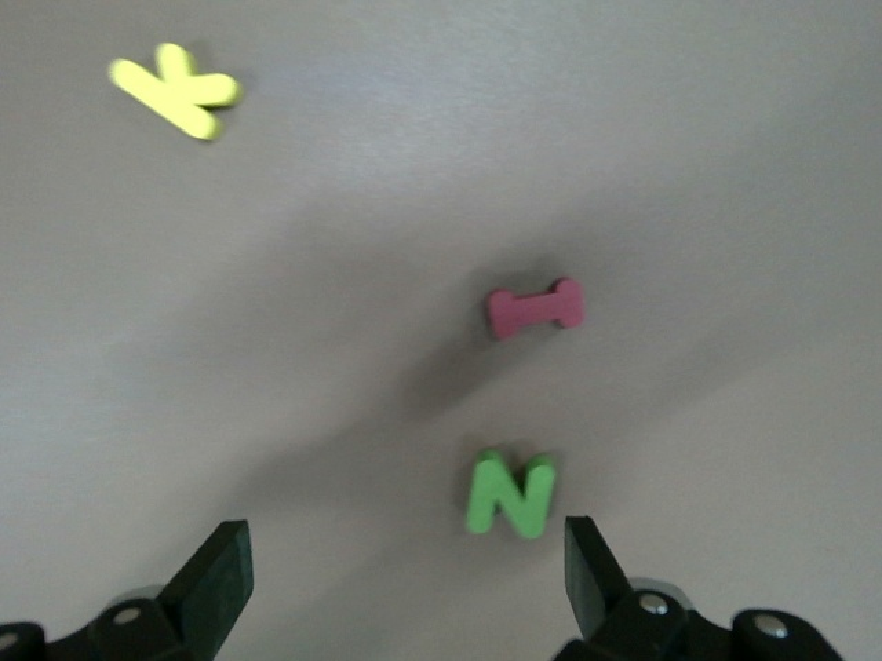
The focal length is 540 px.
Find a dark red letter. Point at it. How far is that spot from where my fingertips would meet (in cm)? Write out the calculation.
Where the fingertips would meet: pixel (408, 526), depth: about 16.4 cm
Dark red letter: pixel (535, 309), depth: about 18.5 cm
Ahead = object depth - fingertip depth = 18.5 - 16.4 = 2.1 cm
Right of the fingertips: about 4.2 cm
Down from the fingertips: about -6.8 cm
Distance = sqrt(ahead^2 + right^2 + down^2) = sqrt(2.1^2 + 4.2^2 + (-6.8)^2) = 8.3 cm
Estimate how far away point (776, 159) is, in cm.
18.1
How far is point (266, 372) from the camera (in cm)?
19.6
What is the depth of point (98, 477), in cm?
20.5
